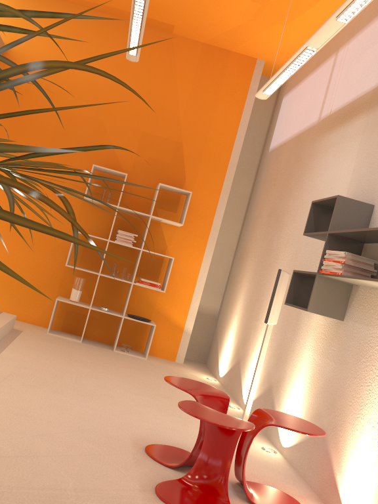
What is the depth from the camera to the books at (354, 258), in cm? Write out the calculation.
Edge pixels: (327, 253), (377, 263)
Physical size across the line of sight ≈ 32.1 cm
Size in the image = √((377 − 327)² + (263 − 253)²) = 51 px
Focal length ≈ 580 px
Depth = focal length × physical size ÷ size in the image = 580 × 32.1 ÷ 51 = 365.1 cm
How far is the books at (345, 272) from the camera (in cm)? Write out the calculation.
Edge pixels: (319, 270), (371, 275)
Physical size across the line of sight ≈ 32.1 cm
Size in the image = √((371 − 319)² + (275 − 270)²) = 52 px
Depth = focal length × physical size ÷ size in the image = 580 × 32.1 ÷ 52 = 358.0 cm
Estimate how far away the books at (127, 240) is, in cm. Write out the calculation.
Edge pixels: (115, 238), (136, 241)
Physical size across the line of sight ≈ 24.6 cm
Size in the image = √((136 − 115)² + (241 − 238)²) = 21 px
Depth = focal length × physical size ÷ size in the image = 580 × 24.6 ÷ 21 = 679.4 cm
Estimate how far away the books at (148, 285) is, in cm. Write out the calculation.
Edge pixels: (136, 282), (160, 287)
Physical size across the line of sight ≈ 29.1 cm
Size in the image = √((160 − 136)² + (287 − 282)²) = 25 px
Depth = focal length × physical size ÷ size in the image = 580 × 29.1 ÷ 25 = 675.1 cm
